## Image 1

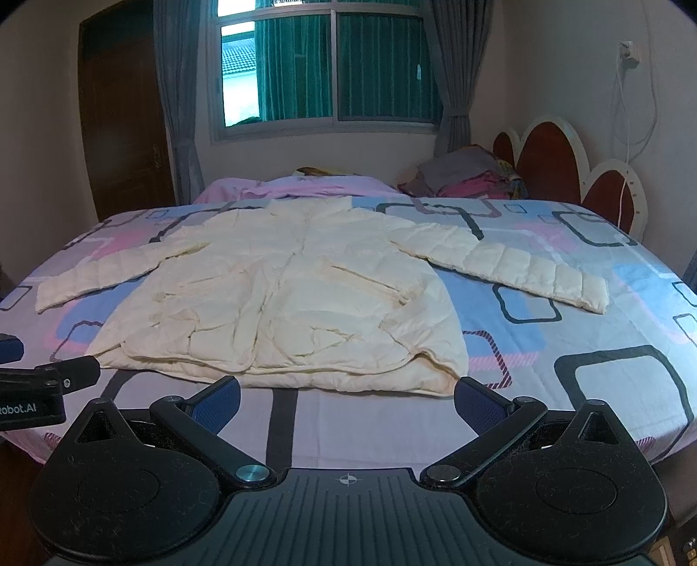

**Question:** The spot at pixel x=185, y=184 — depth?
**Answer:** About 1.96 m.

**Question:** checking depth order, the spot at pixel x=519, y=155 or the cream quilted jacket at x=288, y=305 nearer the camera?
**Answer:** The cream quilted jacket at x=288, y=305.

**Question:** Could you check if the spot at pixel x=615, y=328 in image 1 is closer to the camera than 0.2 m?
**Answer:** No.

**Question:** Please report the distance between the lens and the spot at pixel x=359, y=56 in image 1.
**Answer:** About 1.74 m.

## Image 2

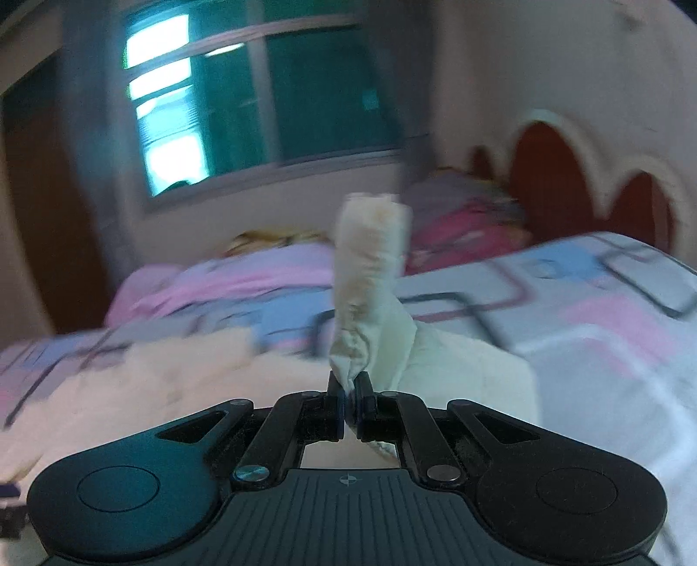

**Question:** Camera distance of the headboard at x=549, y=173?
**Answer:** About 1.06 m.

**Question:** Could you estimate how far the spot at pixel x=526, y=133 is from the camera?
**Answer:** About 1.12 m.

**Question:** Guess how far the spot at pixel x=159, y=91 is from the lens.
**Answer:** About 1.38 m.

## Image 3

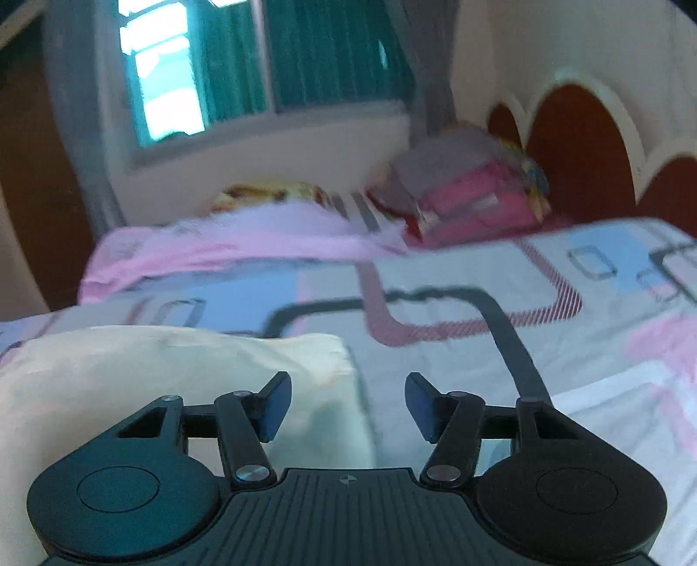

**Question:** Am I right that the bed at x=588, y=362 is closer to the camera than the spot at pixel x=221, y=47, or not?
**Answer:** Yes.

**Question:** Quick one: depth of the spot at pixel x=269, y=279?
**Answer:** About 0.39 m.

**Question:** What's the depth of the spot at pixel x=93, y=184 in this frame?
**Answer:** About 1.29 m.

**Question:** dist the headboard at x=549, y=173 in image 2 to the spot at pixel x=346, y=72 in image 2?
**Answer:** About 1.22 m.

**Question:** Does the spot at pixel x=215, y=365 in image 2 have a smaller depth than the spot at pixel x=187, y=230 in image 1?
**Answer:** Yes.

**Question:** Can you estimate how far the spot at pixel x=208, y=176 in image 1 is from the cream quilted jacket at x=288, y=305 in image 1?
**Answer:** About 2.14 m.

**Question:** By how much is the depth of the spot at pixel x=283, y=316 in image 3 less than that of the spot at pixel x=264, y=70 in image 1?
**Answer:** 1.45 m.

